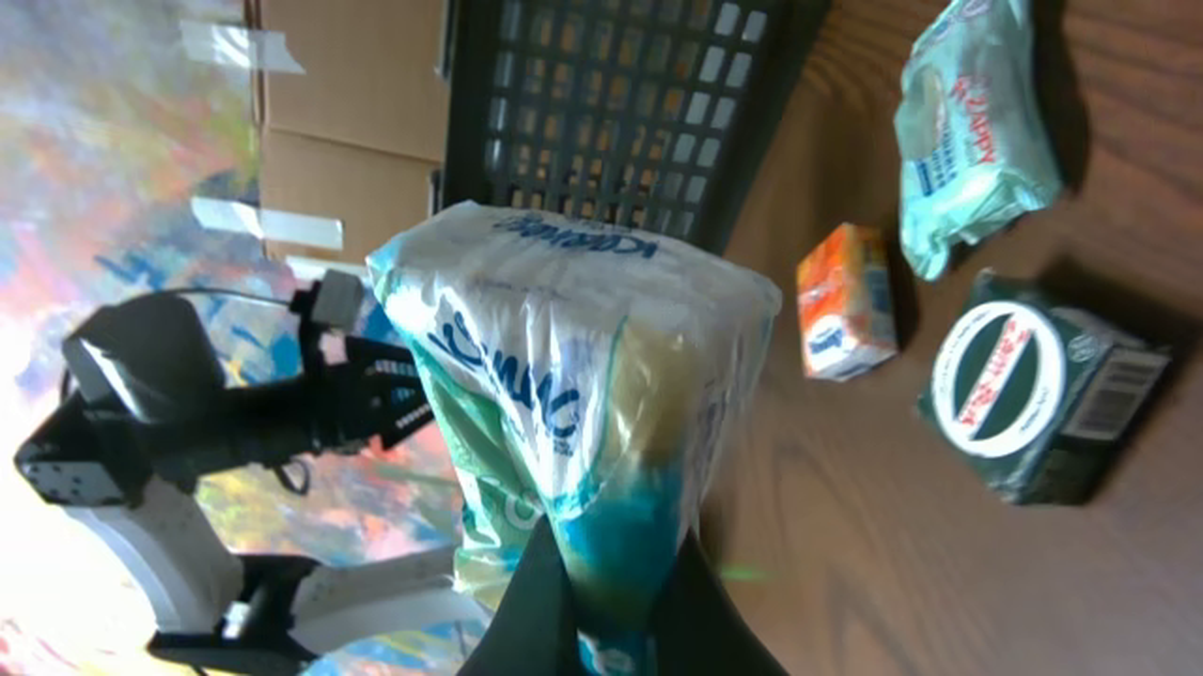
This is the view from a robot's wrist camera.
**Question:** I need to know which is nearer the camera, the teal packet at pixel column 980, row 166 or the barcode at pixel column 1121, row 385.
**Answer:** The barcode

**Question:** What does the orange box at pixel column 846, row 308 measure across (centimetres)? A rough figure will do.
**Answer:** About 5cm

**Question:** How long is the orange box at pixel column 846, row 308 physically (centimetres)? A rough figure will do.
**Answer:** About 8cm

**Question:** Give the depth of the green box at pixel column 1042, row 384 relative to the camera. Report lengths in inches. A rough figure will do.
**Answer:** About 8in

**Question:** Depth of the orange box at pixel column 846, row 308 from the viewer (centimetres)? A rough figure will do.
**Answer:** About 31cm

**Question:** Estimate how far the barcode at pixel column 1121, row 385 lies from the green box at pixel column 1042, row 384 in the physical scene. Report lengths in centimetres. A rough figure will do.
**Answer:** About 2cm

